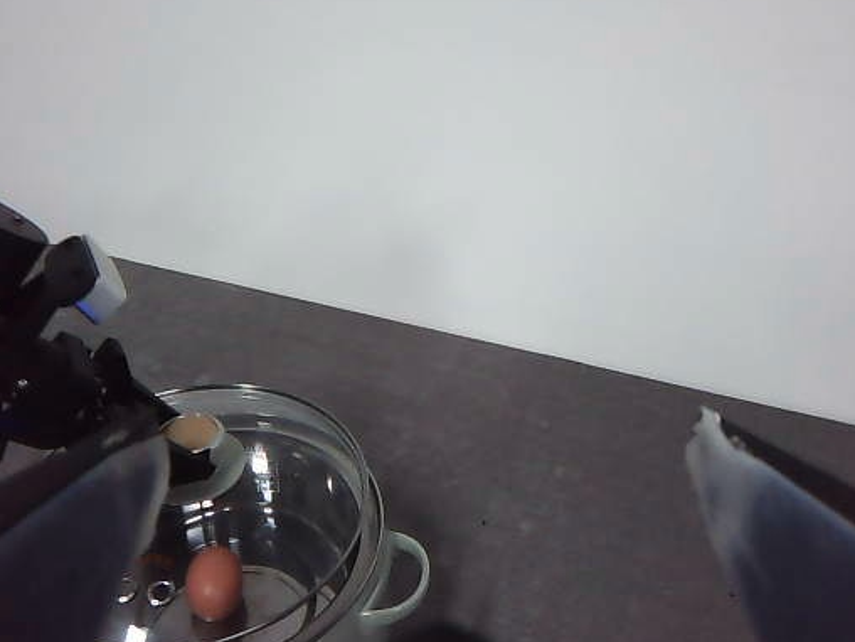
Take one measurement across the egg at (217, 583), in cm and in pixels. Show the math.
Physical span ≈ 3.8 cm
Edges: (185, 583), (241, 583)
Span in pixels = 241 − 185 = 56 px
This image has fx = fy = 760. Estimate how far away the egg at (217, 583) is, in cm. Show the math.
Distance = focal length × physical span ÷ span in pixels = 760 × 3.8 ÷ 56 = 51.6 cm
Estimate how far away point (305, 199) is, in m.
0.954
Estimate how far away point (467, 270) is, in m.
0.930
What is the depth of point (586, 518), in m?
0.731
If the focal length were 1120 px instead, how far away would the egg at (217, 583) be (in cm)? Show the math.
Distance = focal length × physical span ÷ span in pixels = 1120 × 3.8 ÷ 56 = 76.0 cm
